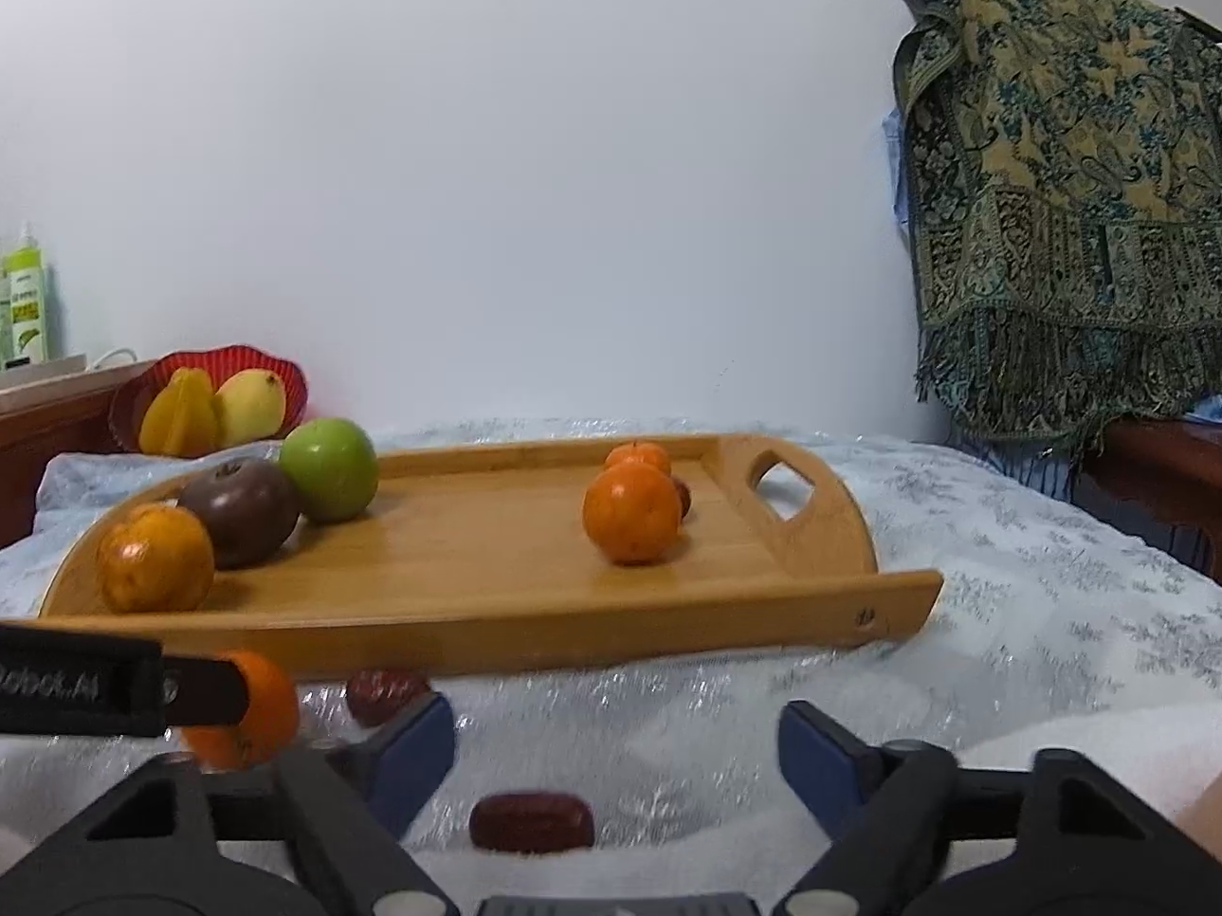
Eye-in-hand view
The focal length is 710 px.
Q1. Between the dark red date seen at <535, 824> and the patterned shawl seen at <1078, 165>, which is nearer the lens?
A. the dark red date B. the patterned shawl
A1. A. the dark red date

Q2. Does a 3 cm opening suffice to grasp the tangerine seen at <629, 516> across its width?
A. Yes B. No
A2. B. No

